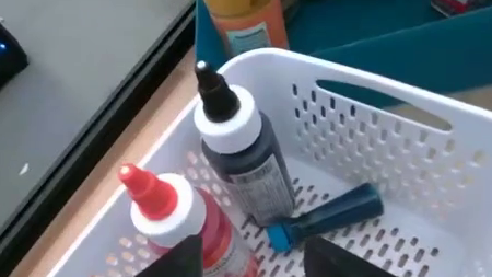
**hmm, the red-capped bottle seen at x=175, y=210... left of my hand or right?**
left

**Give me the side offset to the black-capped bottle seen at x=241, y=150, measured from the fingertips. Answer in mm. Leave out the unit. Positive means right.**
-3

**Which is closest to the pincers, the orange bottle seen at x=246, y=12 or the basket seen at x=472, y=176?**
basket

**Given the gripper's current pointing direction, how far ahead of the fingertips is the red-capped bottle seen at x=175, y=210? Answer in mm. Leave out the unit.**
27

**Along the gripper's pointing direction, how far is the fingertip plane from the black-capped bottle seen at x=241, y=150? Answer in mm. Leave out the unit.**
56

**Which way, up or down in its own camera frame, should the end effector shift to point directly at the black-capped bottle seen at x=241, y=150?**
up

